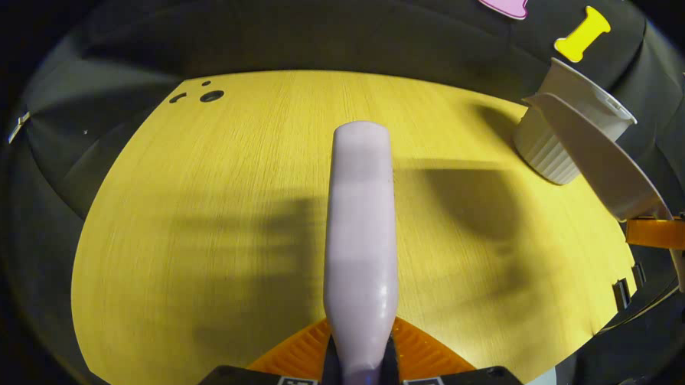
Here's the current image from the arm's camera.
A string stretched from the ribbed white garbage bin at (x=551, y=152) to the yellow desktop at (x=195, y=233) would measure 23.7 inches.
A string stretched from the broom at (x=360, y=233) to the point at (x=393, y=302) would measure 1.6 inches.
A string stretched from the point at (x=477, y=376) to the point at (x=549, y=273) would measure 12.7 inches.
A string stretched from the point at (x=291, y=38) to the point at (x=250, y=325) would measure 23.8 inches.
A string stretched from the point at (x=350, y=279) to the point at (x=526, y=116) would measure 21.2 inches.
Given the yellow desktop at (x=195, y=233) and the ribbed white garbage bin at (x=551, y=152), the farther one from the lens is the ribbed white garbage bin.
